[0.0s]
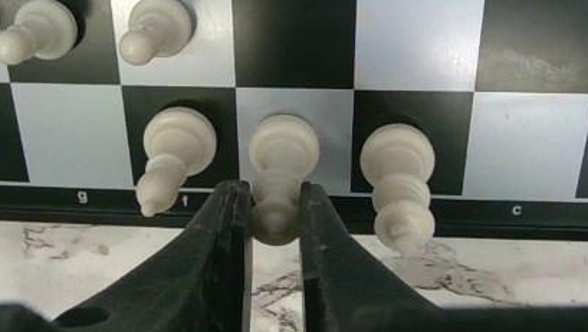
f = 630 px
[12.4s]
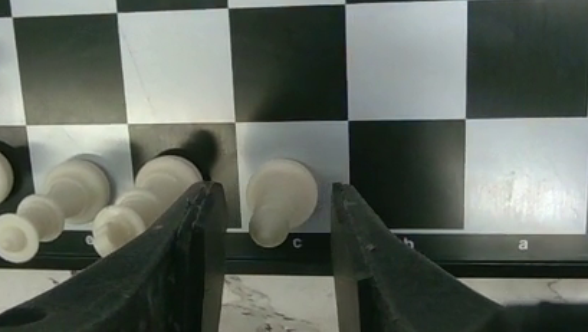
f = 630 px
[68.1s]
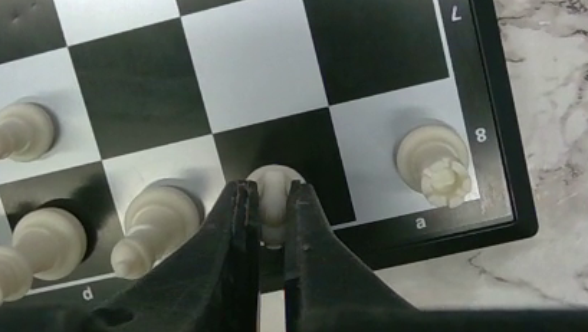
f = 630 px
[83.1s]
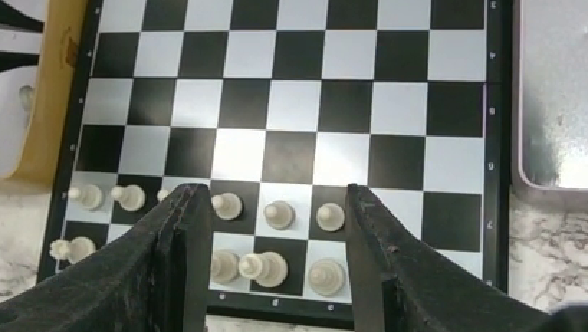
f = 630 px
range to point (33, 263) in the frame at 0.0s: 0.22 meters
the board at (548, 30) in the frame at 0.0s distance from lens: 0.15 meters
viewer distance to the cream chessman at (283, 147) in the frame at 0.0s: 0.17 meters
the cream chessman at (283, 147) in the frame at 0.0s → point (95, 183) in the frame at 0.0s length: 0.06 meters
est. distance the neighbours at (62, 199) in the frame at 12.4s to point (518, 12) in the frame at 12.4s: 0.13 meters
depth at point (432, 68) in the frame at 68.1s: 0.16 meters
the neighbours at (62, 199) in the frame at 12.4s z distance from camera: 0.17 meters
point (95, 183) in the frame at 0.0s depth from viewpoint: 0.18 meters
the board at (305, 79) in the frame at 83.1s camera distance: 0.38 meters
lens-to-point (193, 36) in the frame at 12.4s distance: 0.17 meters
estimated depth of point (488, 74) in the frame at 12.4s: 0.16 meters
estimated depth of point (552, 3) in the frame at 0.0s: 0.15 meters
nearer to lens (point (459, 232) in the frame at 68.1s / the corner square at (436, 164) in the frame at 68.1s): the corner square at (436, 164) in the frame at 68.1s
